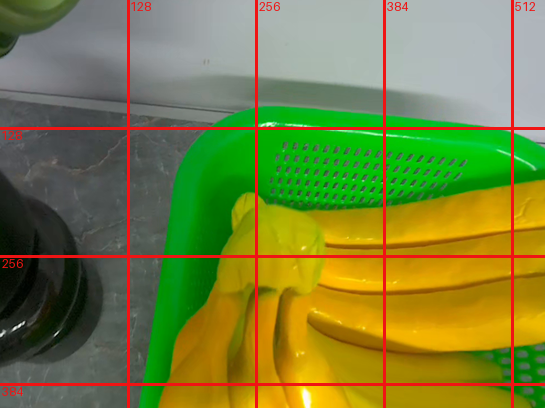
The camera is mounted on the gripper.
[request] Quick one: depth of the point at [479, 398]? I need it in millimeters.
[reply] 231 mm
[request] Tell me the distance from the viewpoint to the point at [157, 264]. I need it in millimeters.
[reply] 309 mm
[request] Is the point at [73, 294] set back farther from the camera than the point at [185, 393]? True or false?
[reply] true
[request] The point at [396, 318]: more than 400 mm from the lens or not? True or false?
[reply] false
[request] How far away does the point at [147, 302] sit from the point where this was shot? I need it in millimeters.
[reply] 293 mm
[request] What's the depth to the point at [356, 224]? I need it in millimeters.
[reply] 307 mm
